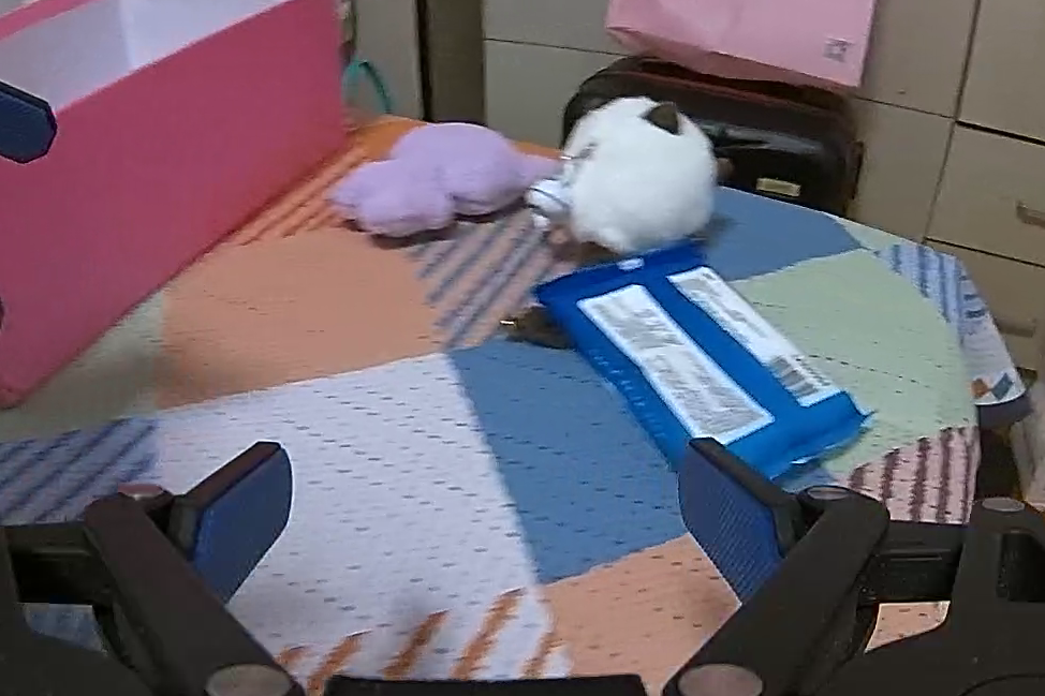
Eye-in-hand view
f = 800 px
Q1. Going from the bottom of the image toward the top, which do you get to later: the glossy blue wipes pack or the round white plush at (x=641, y=176)?
a. the glossy blue wipes pack
b. the round white plush
A1. b

Q2. If the camera pans left, does the glossy blue wipes pack leave the frame earlier or later than whatever is at the centre right now?
a. earlier
b. later
A2. a

Q3. Scanning the picture left to right like English text, which would you reach first, the round white plush at (x=641, y=176) or the fuzzy purple plush at (x=438, y=179)?
a. the fuzzy purple plush
b. the round white plush
A3. a

Q4. Suppose the wrist-camera picture is spun 180 degrees. Of the glossy blue wipes pack or the round white plush at (x=641, y=176), which ends up closer to the image's bottom?
a. the glossy blue wipes pack
b. the round white plush
A4. b

Q5. Knock the glossy blue wipes pack into the fuzzy purple plush at (x=438, y=179): which way does the fuzzy purple plush at (x=438, y=179) go on camera, left or right?
a. left
b. right
A5. a

